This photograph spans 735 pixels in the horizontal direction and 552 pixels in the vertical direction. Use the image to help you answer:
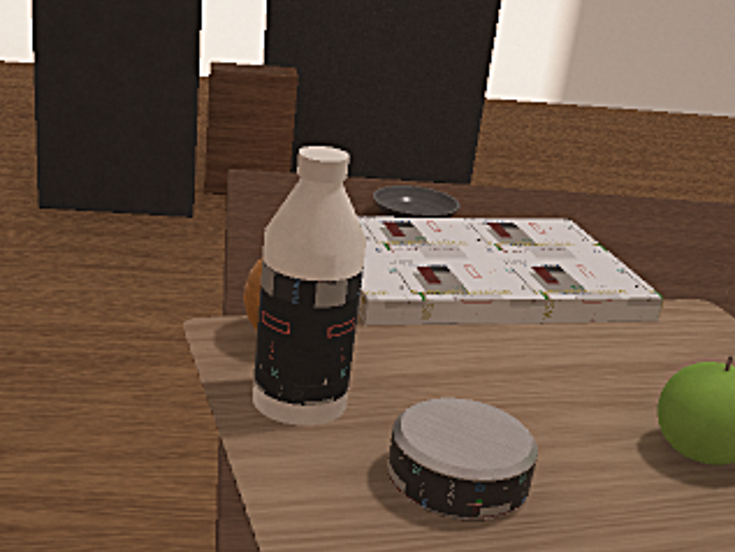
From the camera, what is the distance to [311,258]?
58.9 cm

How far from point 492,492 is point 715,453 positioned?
6.39 inches

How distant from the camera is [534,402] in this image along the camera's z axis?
69.8 centimetres

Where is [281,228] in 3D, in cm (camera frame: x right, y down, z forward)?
(-5.1, -2.8, 59.6)

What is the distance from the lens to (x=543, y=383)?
0.72m

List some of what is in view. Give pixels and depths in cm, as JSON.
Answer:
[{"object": "box", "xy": [495, 274], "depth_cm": 84.5}, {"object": "can", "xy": [462, 458], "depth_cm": 55.7}, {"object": "bottle", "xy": [309, 295], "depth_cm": 59.8}]

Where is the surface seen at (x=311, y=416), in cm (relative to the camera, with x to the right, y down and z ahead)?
(-3.6, 9.0, 63.2)

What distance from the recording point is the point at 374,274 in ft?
2.68

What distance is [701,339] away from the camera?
827 millimetres

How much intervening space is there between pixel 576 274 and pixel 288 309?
1.136ft

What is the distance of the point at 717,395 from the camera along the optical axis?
62.0cm

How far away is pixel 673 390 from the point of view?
63.9 cm

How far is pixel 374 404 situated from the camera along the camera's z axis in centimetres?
66.9
